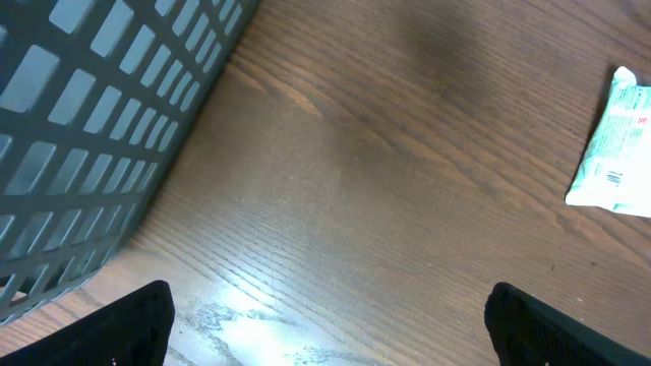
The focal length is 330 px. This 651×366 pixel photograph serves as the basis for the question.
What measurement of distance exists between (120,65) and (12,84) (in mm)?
53

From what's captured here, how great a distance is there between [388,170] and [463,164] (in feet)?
0.238

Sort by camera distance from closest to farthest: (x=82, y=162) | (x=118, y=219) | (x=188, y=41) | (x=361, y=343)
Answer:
(x=82, y=162) → (x=188, y=41) → (x=118, y=219) → (x=361, y=343)

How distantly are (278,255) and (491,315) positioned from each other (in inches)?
9.33

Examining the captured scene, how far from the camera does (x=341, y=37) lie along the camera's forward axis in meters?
0.320

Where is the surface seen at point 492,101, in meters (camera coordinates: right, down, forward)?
(0.160, -0.080, 0.318)

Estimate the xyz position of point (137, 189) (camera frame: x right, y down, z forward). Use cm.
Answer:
(-14.9, 0.4, 25.8)

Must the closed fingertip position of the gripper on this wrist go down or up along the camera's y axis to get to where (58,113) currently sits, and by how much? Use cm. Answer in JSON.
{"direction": "up", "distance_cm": 6.5}

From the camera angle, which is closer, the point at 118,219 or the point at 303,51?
the point at 118,219

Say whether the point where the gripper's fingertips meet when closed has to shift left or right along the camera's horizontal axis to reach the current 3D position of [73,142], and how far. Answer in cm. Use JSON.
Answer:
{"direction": "left", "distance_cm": 12.3}

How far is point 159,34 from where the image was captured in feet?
0.595

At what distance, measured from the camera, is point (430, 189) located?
1.028 feet

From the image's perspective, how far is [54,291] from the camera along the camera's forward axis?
21.5cm

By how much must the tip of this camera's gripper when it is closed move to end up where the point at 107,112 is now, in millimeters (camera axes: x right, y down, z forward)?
(-116, -72, 78)

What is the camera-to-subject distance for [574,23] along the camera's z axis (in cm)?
32.3

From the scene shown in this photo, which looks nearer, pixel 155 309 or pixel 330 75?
pixel 155 309

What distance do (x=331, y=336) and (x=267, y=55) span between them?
273 millimetres

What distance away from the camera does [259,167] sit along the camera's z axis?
0.313 metres

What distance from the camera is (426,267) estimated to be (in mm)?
309

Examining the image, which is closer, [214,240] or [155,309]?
[155,309]

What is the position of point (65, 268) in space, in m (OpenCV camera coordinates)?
(-0.170, 0.055, 0.212)

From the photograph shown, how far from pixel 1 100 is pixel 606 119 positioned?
0.425 metres

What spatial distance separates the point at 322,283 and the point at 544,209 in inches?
8.76

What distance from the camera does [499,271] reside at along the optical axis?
0.310m

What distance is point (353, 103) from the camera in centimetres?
31.7

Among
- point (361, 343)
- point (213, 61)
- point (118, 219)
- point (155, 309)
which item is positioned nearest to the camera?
point (155, 309)

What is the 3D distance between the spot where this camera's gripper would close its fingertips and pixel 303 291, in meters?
0.223
